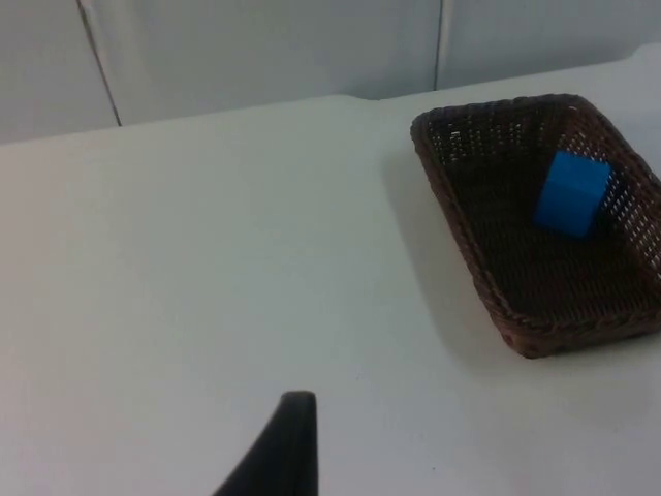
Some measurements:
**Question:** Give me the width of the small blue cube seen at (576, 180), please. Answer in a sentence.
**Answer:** Width-wise, the small blue cube seen at (576, 180) comes in at 4.8 centimetres.

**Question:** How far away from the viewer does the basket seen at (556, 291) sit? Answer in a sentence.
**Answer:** The range from the camera to the basket seen at (556, 291) is 54.0 centimetres.

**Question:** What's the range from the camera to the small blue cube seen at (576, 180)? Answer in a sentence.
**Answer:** In camera coordinates, the small blue cube seen at (576, 180) has a depth of 55.7 centimetres.

